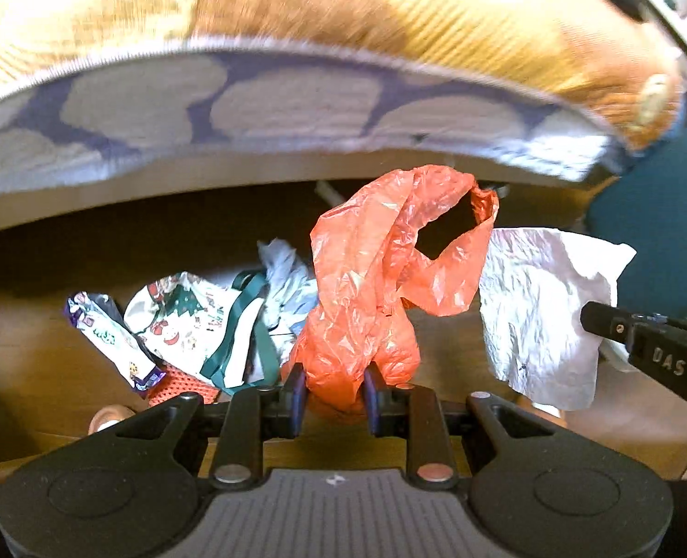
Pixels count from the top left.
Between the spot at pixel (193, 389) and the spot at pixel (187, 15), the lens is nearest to the spot at pixel (187, 15).
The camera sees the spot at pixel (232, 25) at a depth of 0.121 metres.
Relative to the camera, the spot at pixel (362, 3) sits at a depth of 0.123 metres.
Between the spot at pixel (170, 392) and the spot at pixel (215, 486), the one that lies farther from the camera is the spot at pixel (170, 392).
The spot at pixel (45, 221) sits 0.400 metres from the camera.
